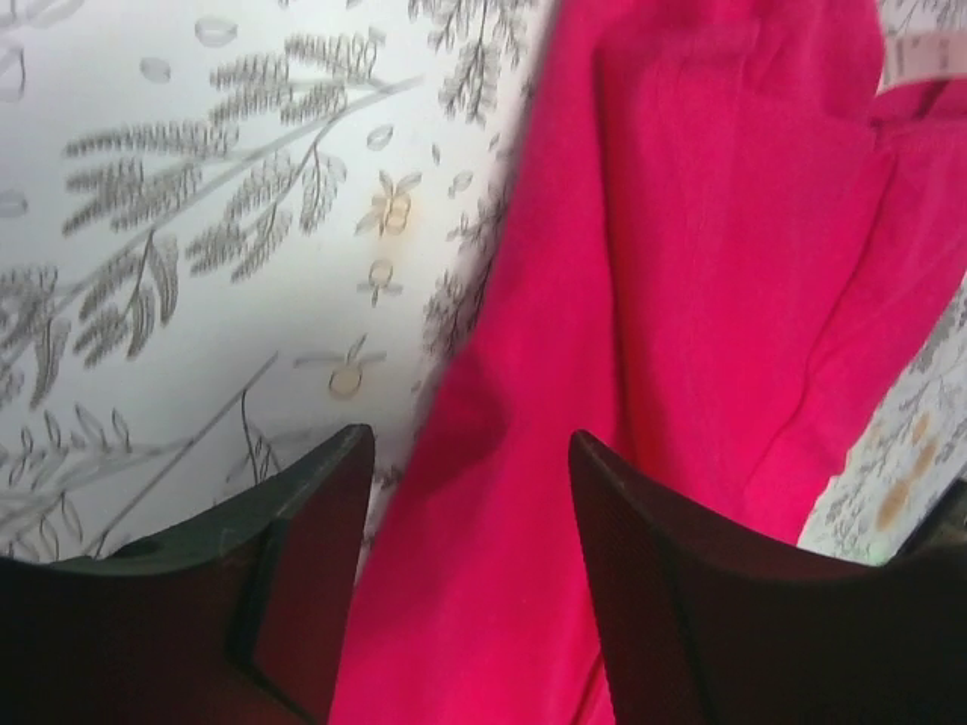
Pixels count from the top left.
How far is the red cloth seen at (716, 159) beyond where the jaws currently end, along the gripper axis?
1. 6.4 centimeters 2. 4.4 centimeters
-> 1.
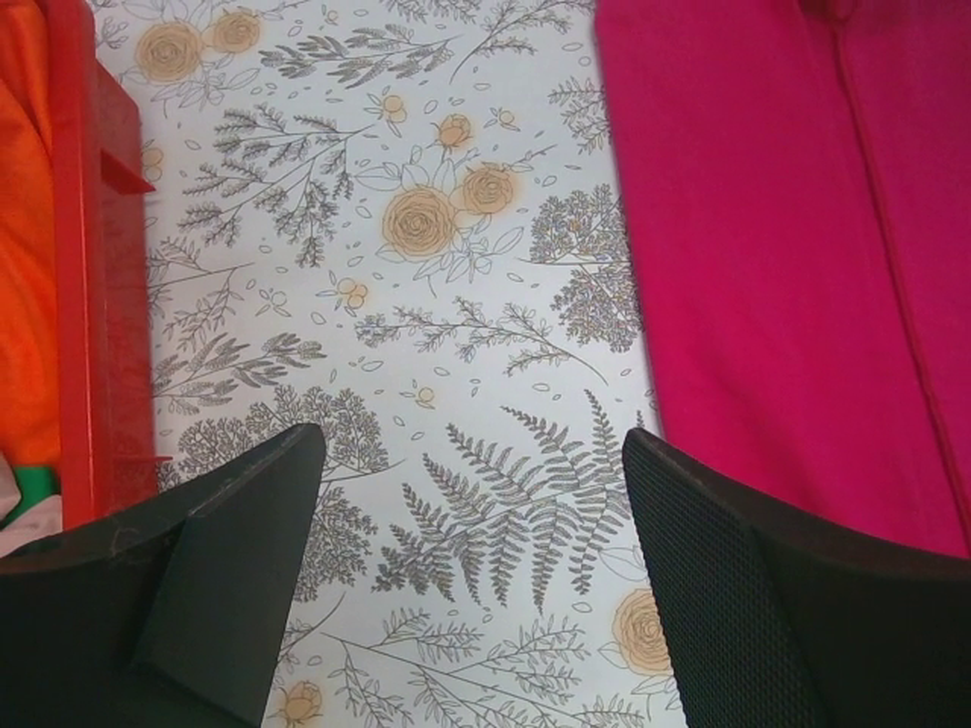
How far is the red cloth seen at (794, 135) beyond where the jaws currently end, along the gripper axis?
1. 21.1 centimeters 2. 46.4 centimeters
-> 1.
